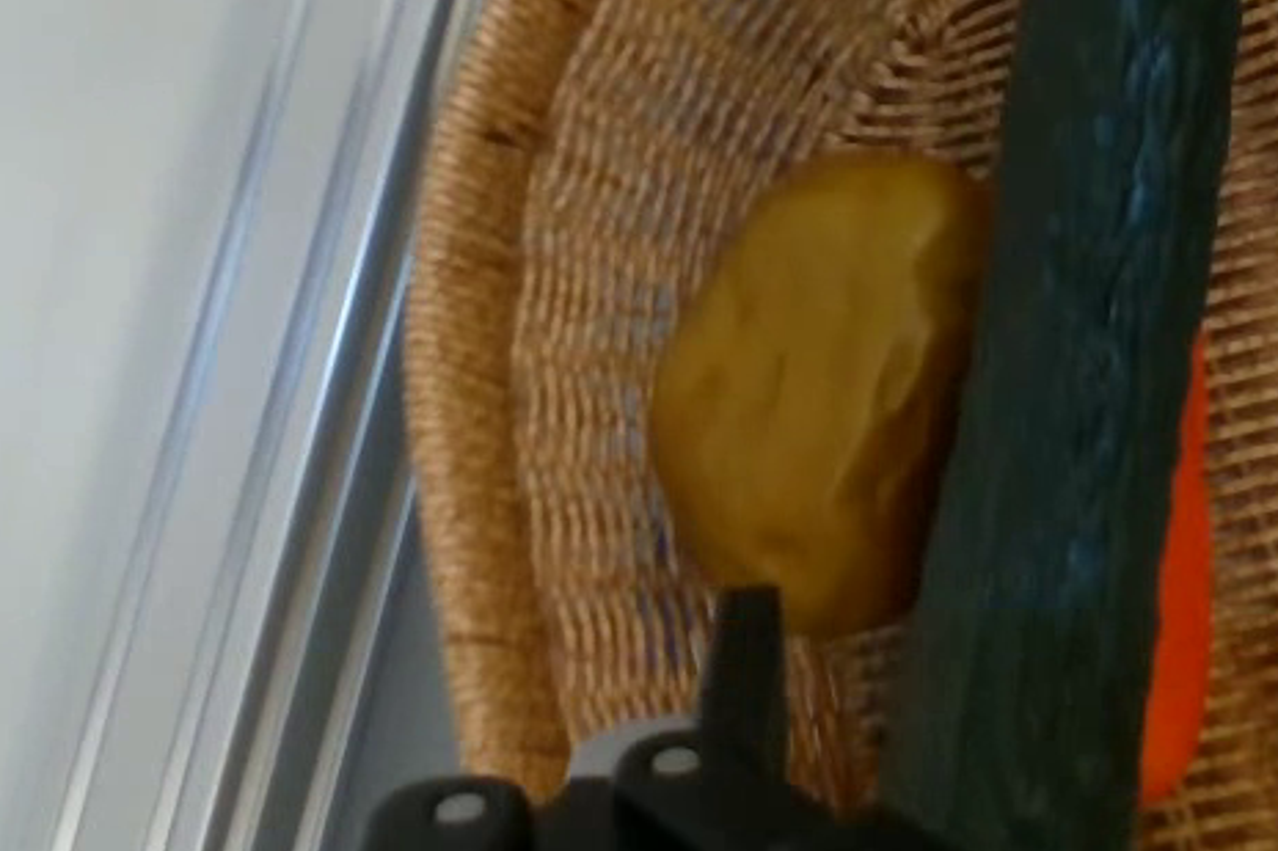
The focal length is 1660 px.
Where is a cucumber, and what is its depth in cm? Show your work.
Pixel: (1028, 662)
Endpoints: (988, 271), (1201, 300)
Apparent span = sqrt((1201 - 988)^2 + (300 - 271)^2) = 215 px
True span: about 3.4 cm
Distance = focal length * true span / apparent span = 1660 * 3.4 / 215 = 26.3 cm
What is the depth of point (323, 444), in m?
0.437
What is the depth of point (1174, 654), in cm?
28.2
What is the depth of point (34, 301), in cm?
44.9
